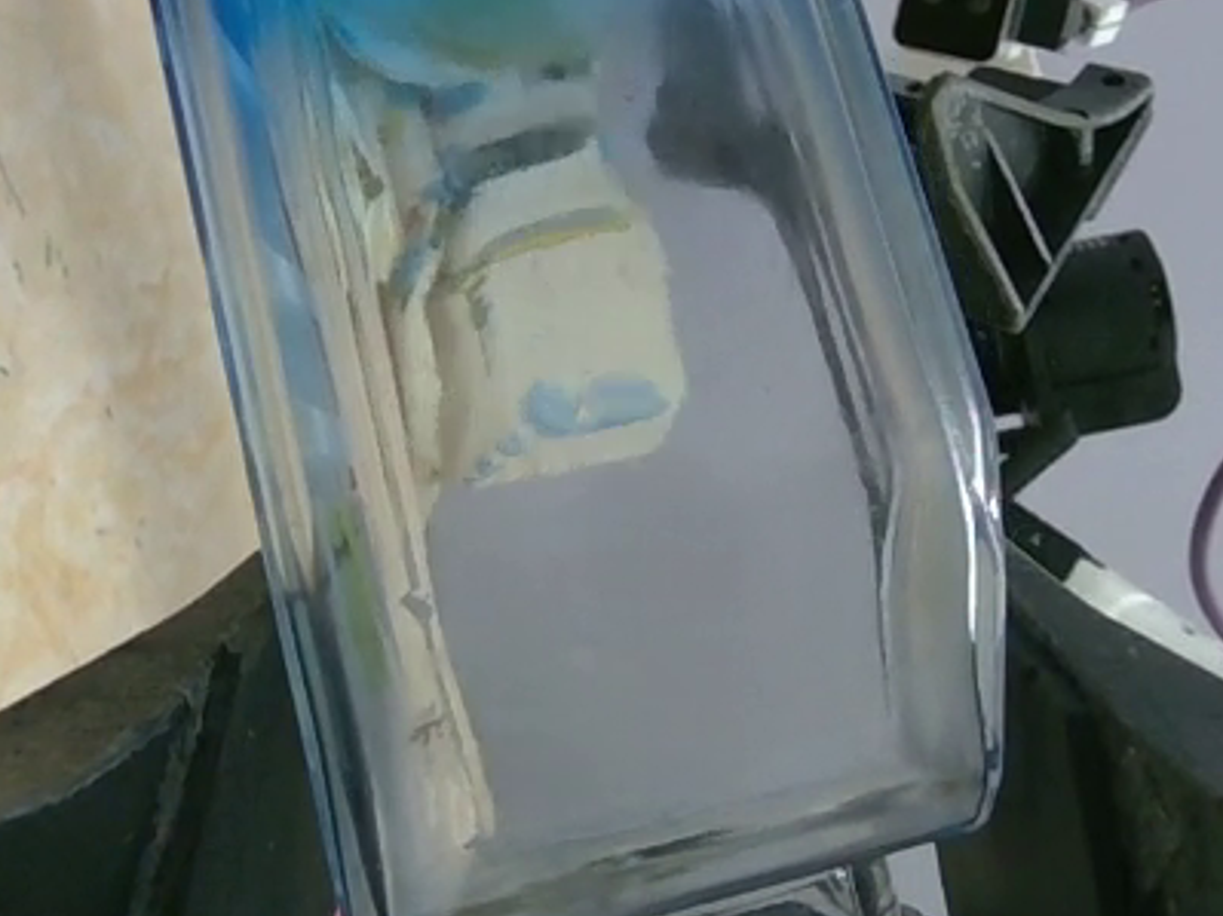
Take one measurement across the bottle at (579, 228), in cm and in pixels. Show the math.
Real size ≈ 5.5 cm
Edge pixels: (216, 303), (906, 161)
Size in pixels = √((906 − 216)² + (303 − 161)²) = 704 px
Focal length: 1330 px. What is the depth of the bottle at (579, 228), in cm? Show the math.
Distance from the camera = focal length × real size ÷ size in pixels = 1330 × 5.5 ÷ 704 = 10.4 cm
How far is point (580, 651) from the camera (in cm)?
9.8
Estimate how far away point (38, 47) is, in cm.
43.1
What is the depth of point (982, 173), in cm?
35.1
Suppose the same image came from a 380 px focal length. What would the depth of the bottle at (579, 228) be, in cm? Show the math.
Distance from the camera = focal length × real size ÷ size in pixels = 380 × 5.5 ÷ 704 = 3.0 cm
